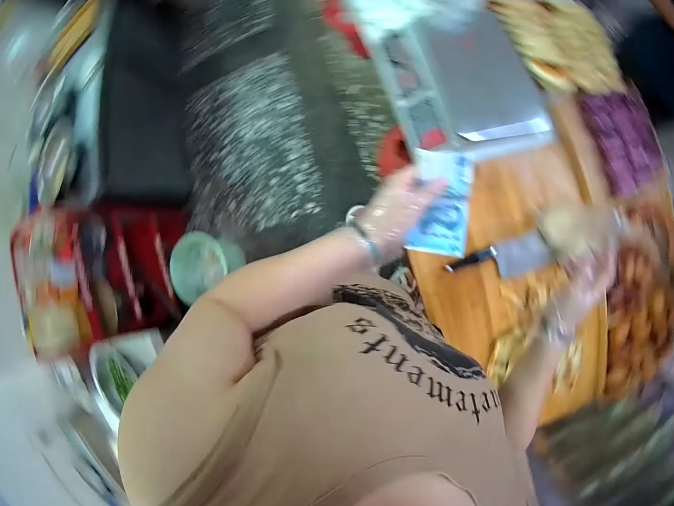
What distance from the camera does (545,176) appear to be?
1.753ft

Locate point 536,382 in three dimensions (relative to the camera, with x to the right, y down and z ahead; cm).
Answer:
(28.7, 18.8, 32.2)

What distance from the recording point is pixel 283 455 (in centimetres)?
13.2

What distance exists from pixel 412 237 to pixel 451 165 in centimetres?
9.8

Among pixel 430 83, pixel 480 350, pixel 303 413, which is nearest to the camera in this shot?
pixel 303 413

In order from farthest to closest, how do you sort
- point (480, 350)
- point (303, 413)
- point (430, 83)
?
point (480, 350)
point (430, 83)
point (303, 413)

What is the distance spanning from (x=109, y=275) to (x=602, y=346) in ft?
5.728

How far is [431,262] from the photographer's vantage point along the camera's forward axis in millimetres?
609

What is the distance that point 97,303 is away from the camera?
815 mm

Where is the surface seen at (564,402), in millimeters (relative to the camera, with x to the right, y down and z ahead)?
(624, 415, 549)

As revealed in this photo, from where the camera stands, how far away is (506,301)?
0.599 meters

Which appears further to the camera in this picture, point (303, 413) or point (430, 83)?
point (430, 83)

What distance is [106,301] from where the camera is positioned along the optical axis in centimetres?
84.9

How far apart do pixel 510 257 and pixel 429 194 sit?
0.384m

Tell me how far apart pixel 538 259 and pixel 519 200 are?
14.4cm

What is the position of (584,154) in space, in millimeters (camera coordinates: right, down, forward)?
(604, -242, 496)

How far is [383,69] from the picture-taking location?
582mm

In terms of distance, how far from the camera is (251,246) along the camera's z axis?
1508mm

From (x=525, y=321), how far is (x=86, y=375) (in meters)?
1.370

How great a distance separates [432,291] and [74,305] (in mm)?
1195

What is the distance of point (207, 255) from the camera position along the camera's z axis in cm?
122.1
